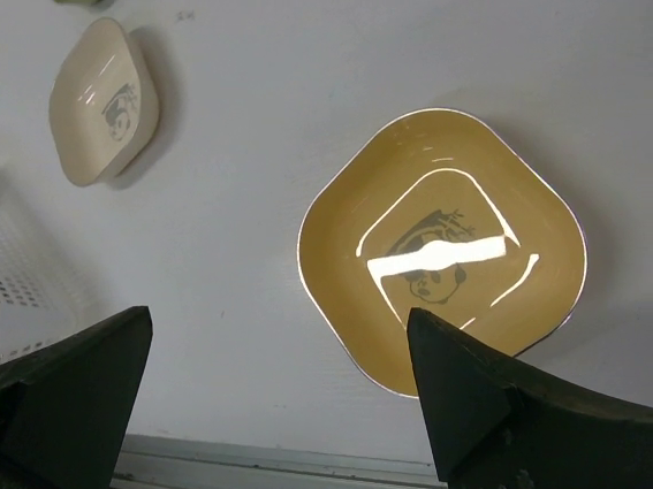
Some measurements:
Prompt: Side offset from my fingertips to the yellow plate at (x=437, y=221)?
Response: 9.2 cm right

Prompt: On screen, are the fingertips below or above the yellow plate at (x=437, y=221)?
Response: below

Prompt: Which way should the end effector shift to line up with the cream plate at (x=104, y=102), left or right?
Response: left

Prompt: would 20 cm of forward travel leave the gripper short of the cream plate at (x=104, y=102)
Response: yes

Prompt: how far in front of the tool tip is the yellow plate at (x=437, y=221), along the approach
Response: 11.7 cm

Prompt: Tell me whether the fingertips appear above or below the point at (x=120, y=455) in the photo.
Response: above

